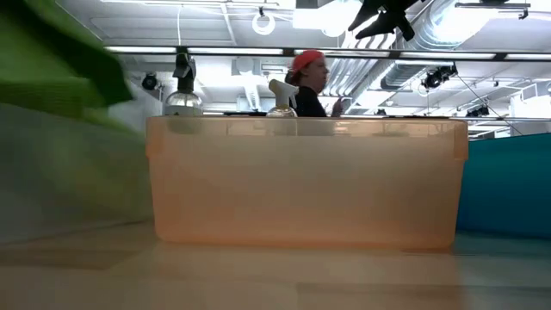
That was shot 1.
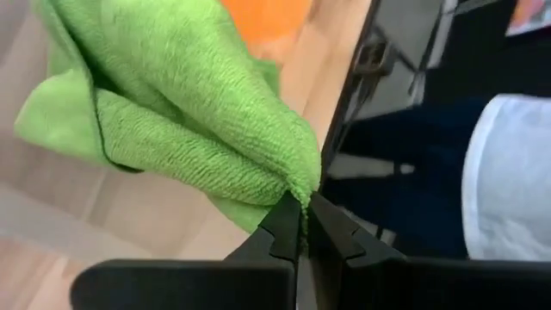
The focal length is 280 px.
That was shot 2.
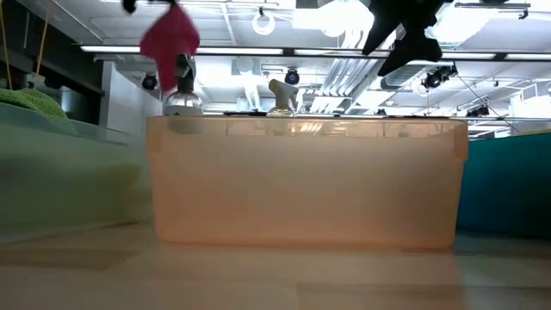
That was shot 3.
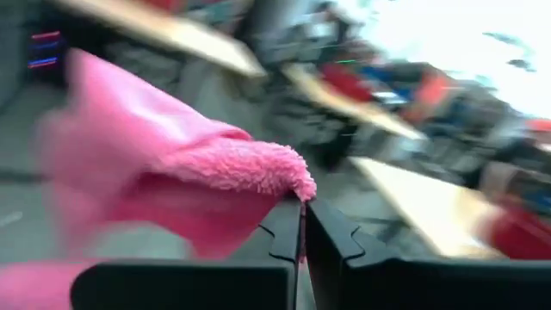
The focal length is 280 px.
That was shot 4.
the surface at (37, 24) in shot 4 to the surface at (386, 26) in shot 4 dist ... 397.7 centimeters
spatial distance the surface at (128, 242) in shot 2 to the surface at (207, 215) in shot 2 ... 7.7 centimeters
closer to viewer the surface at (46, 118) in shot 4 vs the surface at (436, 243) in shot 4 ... the surface at (436, 243) in shot 4
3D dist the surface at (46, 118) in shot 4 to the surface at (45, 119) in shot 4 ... 1.9 centimeters
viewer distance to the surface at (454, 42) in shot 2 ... 184.0 centimeters
